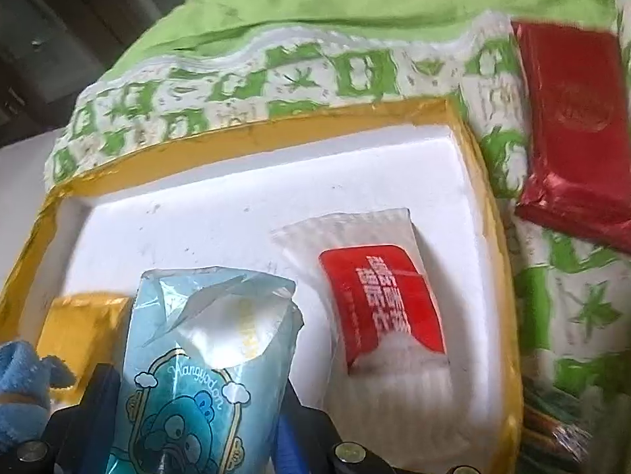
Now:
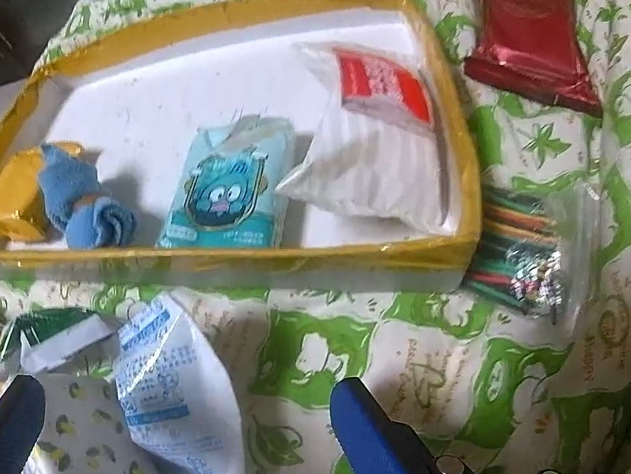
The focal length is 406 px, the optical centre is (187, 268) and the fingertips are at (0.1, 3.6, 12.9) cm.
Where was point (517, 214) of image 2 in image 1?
[554, 422]
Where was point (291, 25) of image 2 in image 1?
[326, 147]
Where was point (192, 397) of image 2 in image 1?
out of view
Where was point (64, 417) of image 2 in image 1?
out of view
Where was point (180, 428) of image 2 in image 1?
out of view
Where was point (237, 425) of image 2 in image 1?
out of view
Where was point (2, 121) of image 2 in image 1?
[22, 254]
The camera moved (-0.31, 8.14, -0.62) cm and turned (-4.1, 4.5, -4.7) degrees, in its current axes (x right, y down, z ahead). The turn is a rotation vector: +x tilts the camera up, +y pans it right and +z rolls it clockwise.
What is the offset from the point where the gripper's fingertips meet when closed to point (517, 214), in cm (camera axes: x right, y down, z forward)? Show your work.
Match in image 1: (554, 422)
Lens distortion: too large to triangulate
Depth by eye ≈ 11.7 cm
Right of the camera ≈ 12.8 cm
Down from the camera ≈ -2.1 cm
Offset = (right, down, depth) − fingertips = (12.8, -2.1, 11.7) − (0.1, 3.6, 12.9) = (12.7, -5.7, -1.2) cm
Between the fingers? no
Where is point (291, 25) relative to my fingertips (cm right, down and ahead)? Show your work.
Match in image 1: (326, 147)
Lens distortion: too large to triangulate
Depth by eye ≈ 23.0 cm
Right of the camera ≈ 7.0 cm
Down from the camera ≈ -16.2 cm
Offset = (right, down, depth) − fingertips = (7.0, -16.2, 23.0) − (0.1, 3.6, 12.9) = (6.9, -19.8, 10.1) cm
Between the fingers? no
